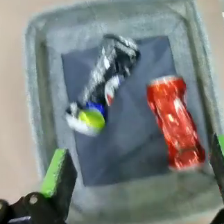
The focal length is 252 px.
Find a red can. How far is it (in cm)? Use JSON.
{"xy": [175, 127], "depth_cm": 31.4}
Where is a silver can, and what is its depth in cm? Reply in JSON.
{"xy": [106, 75], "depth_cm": 31.6}
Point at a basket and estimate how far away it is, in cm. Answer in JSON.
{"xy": [40, 85], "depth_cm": 30.8}
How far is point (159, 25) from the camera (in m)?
0.361
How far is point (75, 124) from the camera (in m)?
0.305
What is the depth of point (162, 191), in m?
0.334
